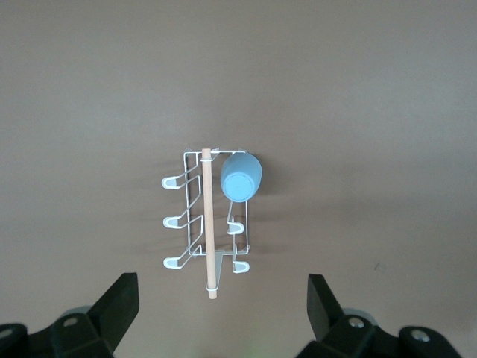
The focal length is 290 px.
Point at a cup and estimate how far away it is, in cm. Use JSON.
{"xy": [241, 177], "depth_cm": 46.4}
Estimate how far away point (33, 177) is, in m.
0.627
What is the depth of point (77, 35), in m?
0.582
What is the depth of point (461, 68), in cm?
59.1
